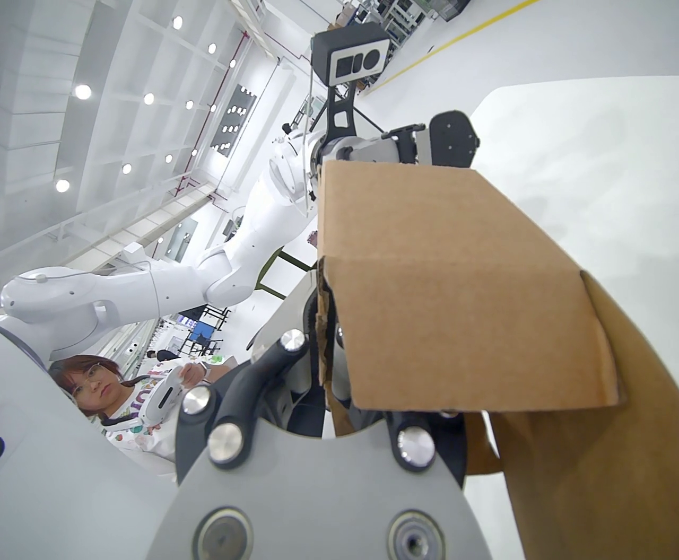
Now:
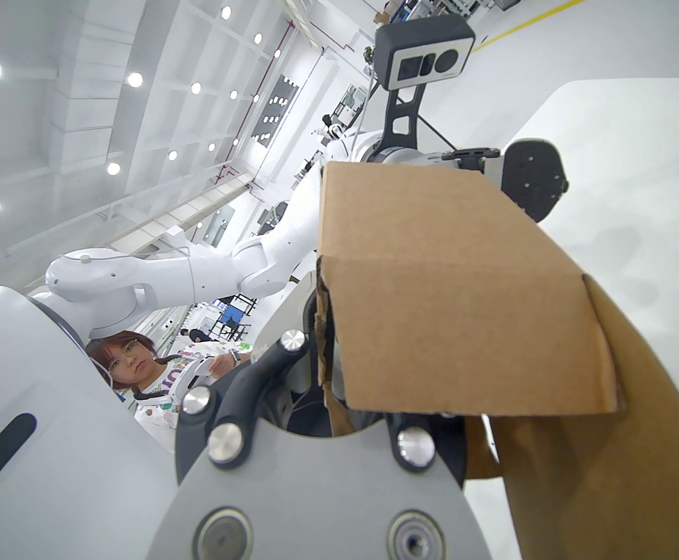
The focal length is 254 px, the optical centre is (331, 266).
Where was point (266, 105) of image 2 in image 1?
[224, 115]
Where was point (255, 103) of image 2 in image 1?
[212, 112]
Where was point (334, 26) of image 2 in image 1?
[288, 36]
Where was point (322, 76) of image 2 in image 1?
[279, 85]
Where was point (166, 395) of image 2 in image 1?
[136, 417]
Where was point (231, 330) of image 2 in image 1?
[202, 347]
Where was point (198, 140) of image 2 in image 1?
[154, 152]
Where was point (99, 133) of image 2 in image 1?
[46, 149]
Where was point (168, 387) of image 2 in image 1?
[138, 409]
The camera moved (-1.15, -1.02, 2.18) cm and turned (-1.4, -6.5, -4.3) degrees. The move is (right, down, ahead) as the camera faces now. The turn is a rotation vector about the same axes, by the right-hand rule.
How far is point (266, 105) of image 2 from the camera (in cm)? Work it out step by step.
Match in image 1: (224, 115)
Lens distortion: small
Without the rotation = (224, 115) rotated by (1.4, 6.5, 4.3) degrees = (267, 106)
Disparity in x = 267 - 266 = 1 px, too small to triangulate
Estimated depth: about 599.4 cm
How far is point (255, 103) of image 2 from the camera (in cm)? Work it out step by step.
Match in image 1: (212, 112)
Lens distortion: small
Without the rotation = (212, 112) rotated by (1.4, 6.5, 4.3) degrees = (256, 103)
Disparity in x = 256 - 255 = 1 px, too small to triangulate
Estimated depth: about 603.9 cm
